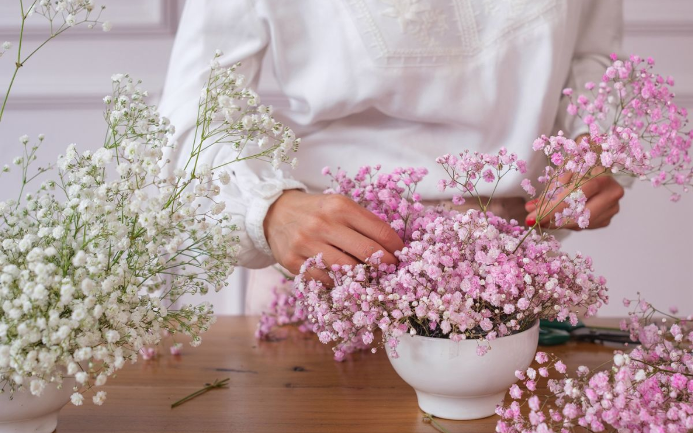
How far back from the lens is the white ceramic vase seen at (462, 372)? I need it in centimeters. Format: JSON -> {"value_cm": 80.7}
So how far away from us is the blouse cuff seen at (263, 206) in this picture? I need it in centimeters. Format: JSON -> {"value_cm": 97.0}
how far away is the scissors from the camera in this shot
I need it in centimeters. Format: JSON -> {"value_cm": 109.4}
